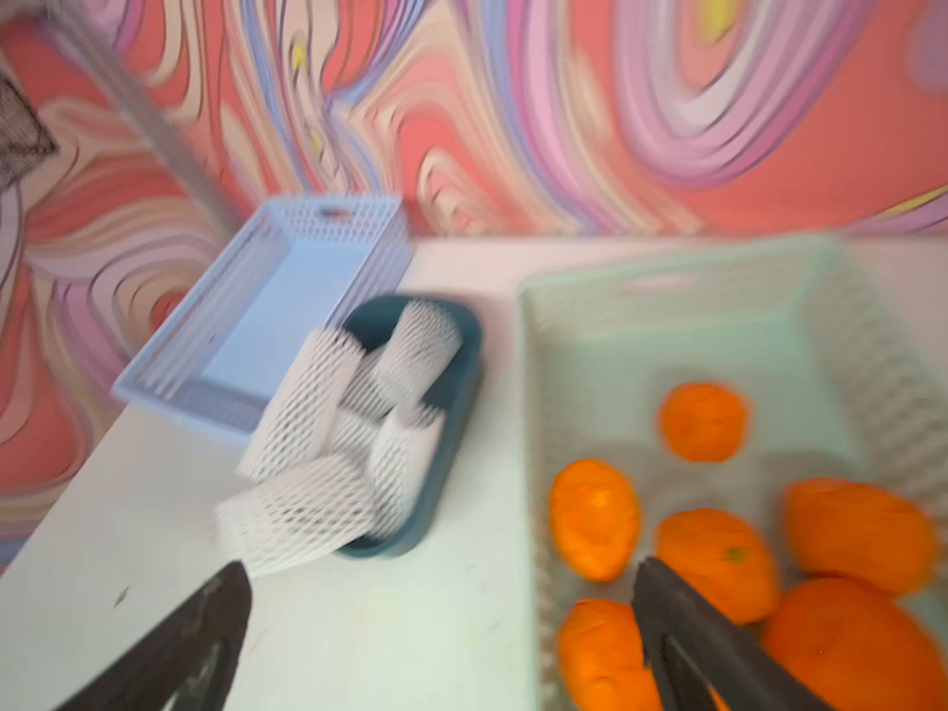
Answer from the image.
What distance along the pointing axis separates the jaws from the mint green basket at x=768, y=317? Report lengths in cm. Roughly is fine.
29 cm
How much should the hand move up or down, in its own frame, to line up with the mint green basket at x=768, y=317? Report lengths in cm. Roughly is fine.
5 cm down
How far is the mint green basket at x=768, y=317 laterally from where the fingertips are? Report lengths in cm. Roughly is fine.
30 cm right
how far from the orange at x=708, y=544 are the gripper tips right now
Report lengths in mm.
227 mm
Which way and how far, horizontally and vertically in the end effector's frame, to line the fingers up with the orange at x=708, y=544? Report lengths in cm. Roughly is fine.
16 cm right, then 12 cm down
